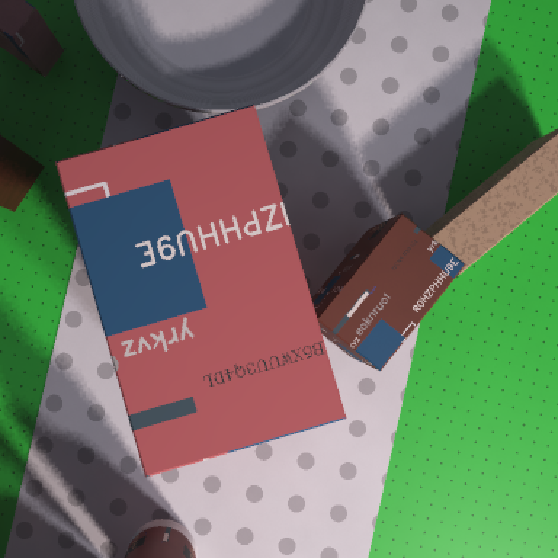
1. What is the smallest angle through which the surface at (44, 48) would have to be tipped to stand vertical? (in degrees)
0 degrees
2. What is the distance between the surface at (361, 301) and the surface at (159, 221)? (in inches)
5.5 inches
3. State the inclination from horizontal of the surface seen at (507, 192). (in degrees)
0 degrees
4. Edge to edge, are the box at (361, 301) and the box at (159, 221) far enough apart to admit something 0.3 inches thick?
Yes
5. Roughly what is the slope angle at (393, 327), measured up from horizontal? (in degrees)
0 degrees
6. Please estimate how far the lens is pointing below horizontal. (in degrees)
86 degrees
